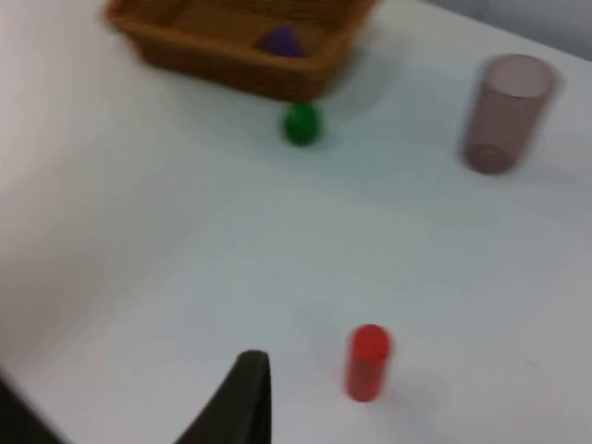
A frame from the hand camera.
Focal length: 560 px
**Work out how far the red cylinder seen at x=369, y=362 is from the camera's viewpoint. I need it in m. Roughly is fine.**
Looks like 0.36 m.

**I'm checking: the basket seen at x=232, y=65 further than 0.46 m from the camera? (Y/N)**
Y.

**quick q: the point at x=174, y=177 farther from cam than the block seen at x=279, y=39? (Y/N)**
N.

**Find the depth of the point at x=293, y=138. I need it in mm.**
I'd say 583 mm.

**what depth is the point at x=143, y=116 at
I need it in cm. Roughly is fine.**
Looks like 63 cm.

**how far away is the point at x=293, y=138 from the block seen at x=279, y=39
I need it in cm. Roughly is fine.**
Best guess: 15 cm.

